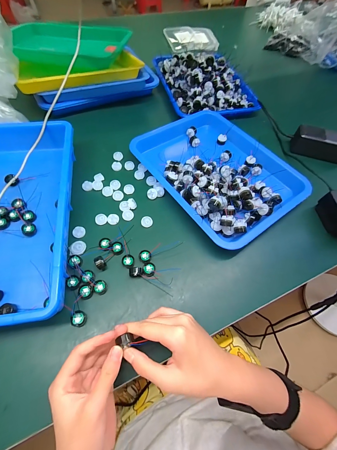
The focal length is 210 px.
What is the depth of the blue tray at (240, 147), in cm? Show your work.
Opposite edges: (173, 121), (270, 226)
Real size ≈ 30.9 cm
Size in the image = √((270 − 173)² + (226 − 121)²) = 143 px
Distance from the camera = focal length × real size ÷ size in the image = 210 × 30.9 ÷ 143 = 45.4 cm
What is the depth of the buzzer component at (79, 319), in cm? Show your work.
Opposite edges: (78, 310), (78, 327)
Real size ≈ 2.5 cm
Size in the image = 327 − 310 = 17 px
Distance from the camera = focal length × real size ÷ size in the image = 210 × 2.5 ÷ 17 = 30.9 cm
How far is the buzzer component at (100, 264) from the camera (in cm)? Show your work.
Opposite edges: (97, 257), (103, 270)
Real size ≈ 2.5 cm
Size in the image = √((103 − 97)² + (270 − 257)²) = 14 px
Distance from the camera = focal length × real size ÷ size in the image = 210 × 2.5 ÷ 14 = 37.5 cm
